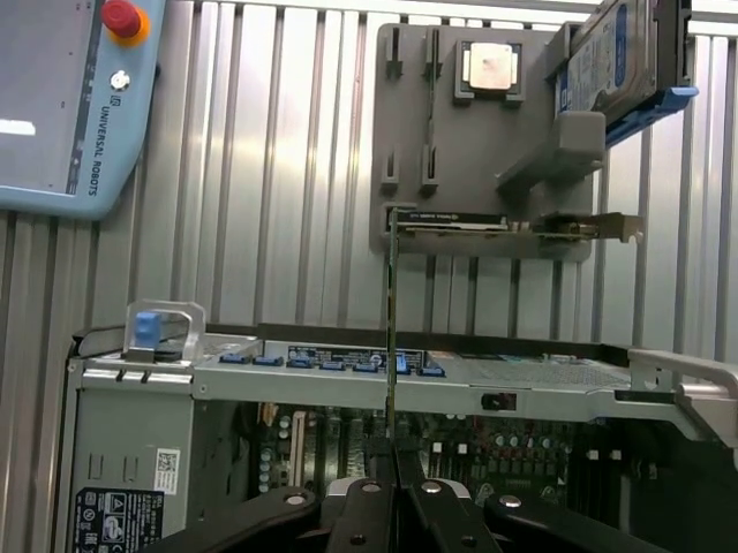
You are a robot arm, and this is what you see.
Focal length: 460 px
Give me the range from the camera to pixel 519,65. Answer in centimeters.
41.6 cm
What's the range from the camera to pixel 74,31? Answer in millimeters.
399 mm
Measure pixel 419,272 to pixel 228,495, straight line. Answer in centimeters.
24.4 cm
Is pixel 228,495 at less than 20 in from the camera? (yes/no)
yes
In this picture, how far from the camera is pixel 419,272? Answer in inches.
16.7 in
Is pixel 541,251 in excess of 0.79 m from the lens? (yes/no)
no
